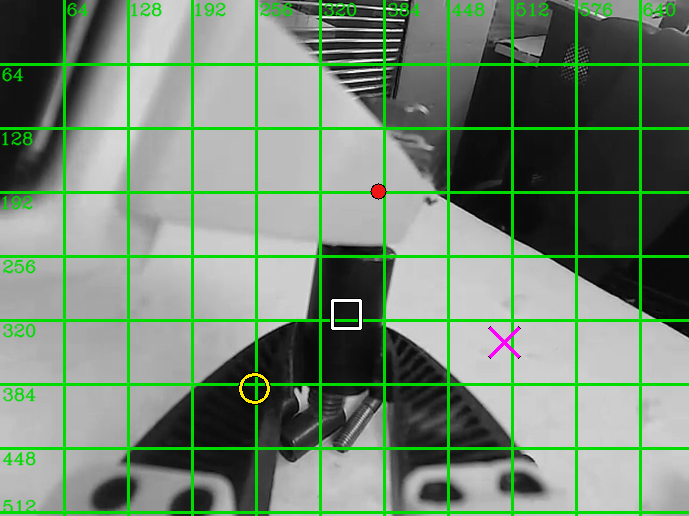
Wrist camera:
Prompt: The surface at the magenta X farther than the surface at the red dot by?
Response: 249 millimetres

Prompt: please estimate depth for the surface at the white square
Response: 109 millimetres

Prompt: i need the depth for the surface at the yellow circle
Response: 98 millimetres

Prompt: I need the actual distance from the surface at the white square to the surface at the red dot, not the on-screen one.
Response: 32 millimetres

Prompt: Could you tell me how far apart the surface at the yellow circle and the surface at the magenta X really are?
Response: 275 millimetres

